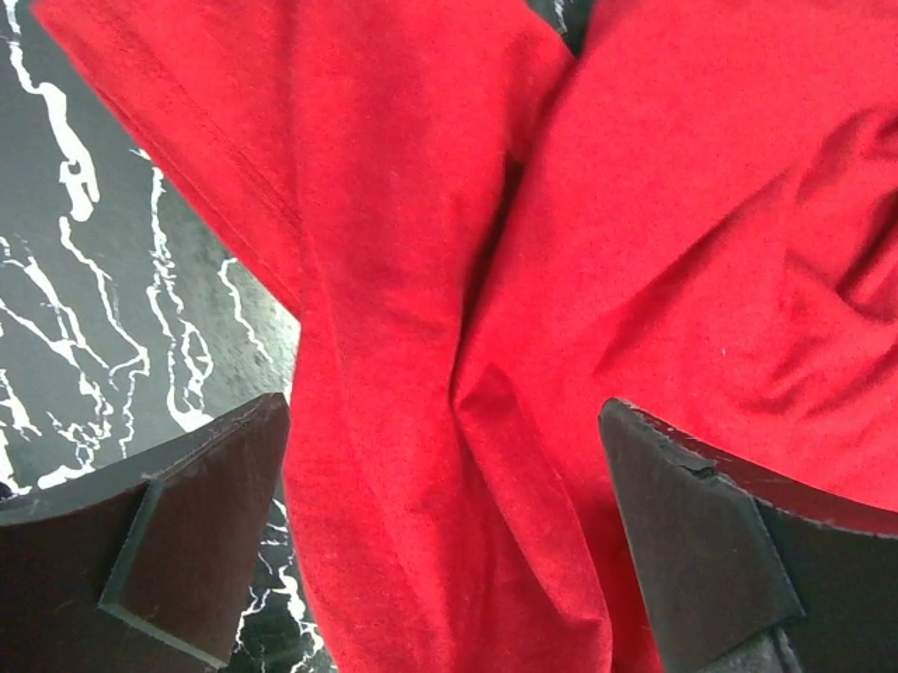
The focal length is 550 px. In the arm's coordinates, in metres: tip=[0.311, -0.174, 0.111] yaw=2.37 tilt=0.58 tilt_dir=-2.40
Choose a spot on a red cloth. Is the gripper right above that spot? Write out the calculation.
Red cloth: at (510, 234)
Where the gripper would land: (439, 349)
Offset right in the image ~ 0.025 m
Offset up in the image ~ 0.042 m
Image right, in the arm's axes = (cos(yaw), sin(yaw)) = (cos(2.37), sin(2.37)) = (-0.717, 0.697)
Image up, in the arm's axes = (-sin(yaw), cos(yaw)) = (-0.697, -0.717)
Move = offset right * image right + offset up * image up = 0.025 * (-0.717, 0.697) + 0.042 * (-0.697, -0.717) = (-0.047, -0.013) m
Target = tip + move = (0.311, -0.174) + (-0.047, -0.013) = (0.264, -0.187) m
Length of the move = sqrt((-0.047)**2 + (-0.013)**2) = 0.049 m
Lined up (within 0.02 m)? 0.049 >= 0.02, so no
